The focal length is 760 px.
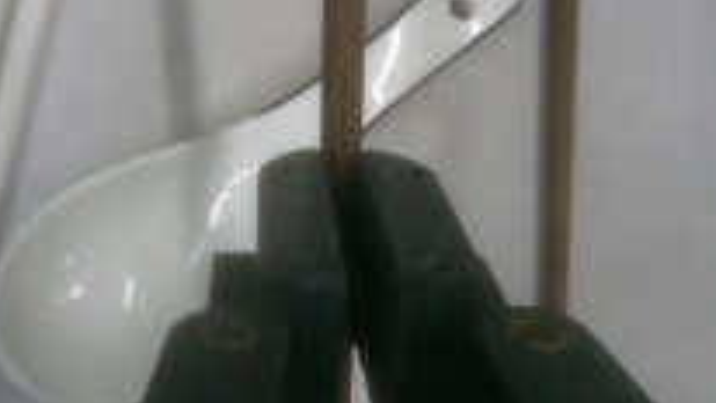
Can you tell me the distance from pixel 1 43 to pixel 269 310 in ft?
0.360

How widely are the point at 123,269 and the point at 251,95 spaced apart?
4.7 centimetres

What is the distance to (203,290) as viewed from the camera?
151 millimetres

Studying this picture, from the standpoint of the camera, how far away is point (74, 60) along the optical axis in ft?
0.504

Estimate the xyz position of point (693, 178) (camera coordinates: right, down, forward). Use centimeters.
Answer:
(7.9, -0.6, 19.0)

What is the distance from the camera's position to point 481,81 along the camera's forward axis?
17.6 centimetres

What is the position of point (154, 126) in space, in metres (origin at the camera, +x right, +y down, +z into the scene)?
(-0.044, -0.016, 0.159)

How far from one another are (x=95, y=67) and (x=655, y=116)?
130 millimetres

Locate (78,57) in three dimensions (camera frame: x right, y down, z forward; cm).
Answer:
(-6.0, -3.1, 15.4)

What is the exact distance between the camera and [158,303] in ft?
0.480

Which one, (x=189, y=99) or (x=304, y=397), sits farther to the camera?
(x=189, y=99)

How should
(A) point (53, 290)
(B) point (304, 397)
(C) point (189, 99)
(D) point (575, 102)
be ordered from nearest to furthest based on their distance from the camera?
(B) point (304, 397), (A) point (53, 290), (C) point (189, 99), (D) point (575, 102)

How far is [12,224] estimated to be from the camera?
152mm

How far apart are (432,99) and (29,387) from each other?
0.340 ft

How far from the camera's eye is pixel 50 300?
0.450 feet

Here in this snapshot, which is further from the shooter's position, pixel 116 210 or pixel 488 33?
pixel 488 33

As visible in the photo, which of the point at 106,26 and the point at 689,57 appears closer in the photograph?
the point at 106,26

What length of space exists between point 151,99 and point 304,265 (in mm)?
96

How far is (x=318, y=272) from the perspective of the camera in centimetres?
7.5

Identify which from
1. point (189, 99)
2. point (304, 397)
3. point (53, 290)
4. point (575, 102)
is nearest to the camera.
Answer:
point (304, 397)

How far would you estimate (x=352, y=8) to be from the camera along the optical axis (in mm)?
90

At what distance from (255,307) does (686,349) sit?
0.150 meters

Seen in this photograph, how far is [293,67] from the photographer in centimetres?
16.5
